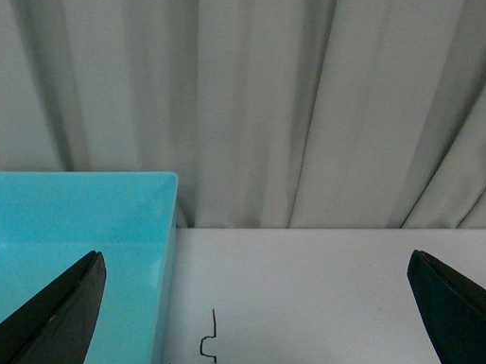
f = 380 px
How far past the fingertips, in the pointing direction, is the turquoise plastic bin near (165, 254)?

About 0.183 metres.

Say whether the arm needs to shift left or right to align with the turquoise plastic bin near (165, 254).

Left.

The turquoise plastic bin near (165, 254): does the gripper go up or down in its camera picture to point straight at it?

Down.

